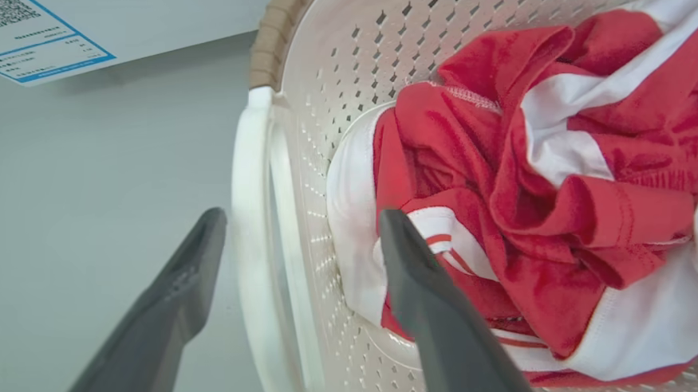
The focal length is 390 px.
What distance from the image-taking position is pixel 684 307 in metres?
0.19

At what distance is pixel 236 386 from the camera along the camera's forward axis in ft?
0.84

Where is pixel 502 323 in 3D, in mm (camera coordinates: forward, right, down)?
(209, 79, 66)

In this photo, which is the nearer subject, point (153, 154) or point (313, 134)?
point (313, 134)

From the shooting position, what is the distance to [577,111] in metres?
0.20

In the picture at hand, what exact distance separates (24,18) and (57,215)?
0.14 m

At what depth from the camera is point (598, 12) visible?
207 mm

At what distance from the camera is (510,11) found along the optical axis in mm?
200

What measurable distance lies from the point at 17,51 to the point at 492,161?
278mm

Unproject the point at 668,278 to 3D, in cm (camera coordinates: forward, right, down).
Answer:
(19.5, 14.9, 3.9)

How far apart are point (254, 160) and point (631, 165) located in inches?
7.05

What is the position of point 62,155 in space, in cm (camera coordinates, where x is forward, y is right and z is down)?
(26.3, -21.1, -3.0)

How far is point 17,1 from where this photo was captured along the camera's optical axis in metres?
0.17

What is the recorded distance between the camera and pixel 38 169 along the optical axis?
261 millimetres

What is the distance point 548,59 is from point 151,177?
0.25 metres

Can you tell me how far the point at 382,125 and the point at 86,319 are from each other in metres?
0.24

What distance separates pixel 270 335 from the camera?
10.5 centimetres

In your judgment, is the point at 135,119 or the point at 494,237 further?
the point at 135,119

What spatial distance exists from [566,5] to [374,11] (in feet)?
0.33

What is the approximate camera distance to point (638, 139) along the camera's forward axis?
0.651 feet

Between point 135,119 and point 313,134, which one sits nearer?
point 313,134
